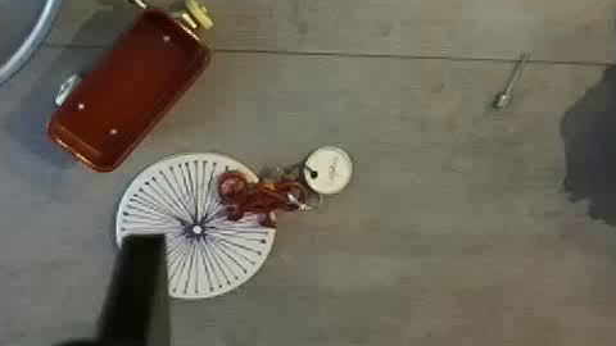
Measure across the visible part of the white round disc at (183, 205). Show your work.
Actual size ~ 10.2 cm
Edges: (146, 168), (252, 274)
Size in pixels = sqrt((252 - 146)**2 + (274 - 168)**2) = 150 px
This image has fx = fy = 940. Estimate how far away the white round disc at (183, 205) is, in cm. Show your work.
Distance = focal length * actual size / size in pixels = 940 * 10.2 / 150 = 63.9 cm
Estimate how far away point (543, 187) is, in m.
0.640
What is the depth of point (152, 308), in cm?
13.2
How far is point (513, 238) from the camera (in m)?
0.652
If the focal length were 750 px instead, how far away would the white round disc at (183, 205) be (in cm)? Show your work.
Distance = focal length * actual size / size in pixels = 750 * 10.2 / 150 = 51.0 cm
